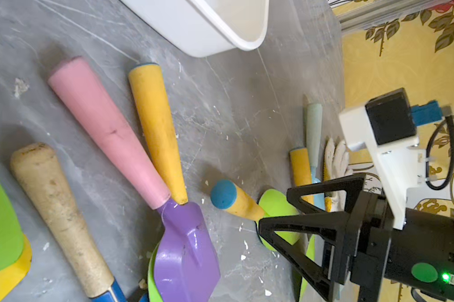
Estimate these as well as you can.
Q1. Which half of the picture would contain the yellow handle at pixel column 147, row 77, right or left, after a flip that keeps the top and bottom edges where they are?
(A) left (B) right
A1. (B)

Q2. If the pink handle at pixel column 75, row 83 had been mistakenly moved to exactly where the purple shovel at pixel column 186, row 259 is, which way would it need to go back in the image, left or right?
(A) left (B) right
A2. (A)

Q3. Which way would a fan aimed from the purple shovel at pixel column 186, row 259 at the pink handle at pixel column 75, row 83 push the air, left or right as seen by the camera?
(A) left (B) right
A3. (A)

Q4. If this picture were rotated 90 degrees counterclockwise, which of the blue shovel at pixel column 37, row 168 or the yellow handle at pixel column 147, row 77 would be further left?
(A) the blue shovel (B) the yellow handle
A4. (B)

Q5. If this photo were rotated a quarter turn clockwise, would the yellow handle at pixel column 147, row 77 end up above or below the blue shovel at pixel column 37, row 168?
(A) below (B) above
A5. (A)

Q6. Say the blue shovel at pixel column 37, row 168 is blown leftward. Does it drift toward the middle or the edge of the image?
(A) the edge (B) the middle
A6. (A)

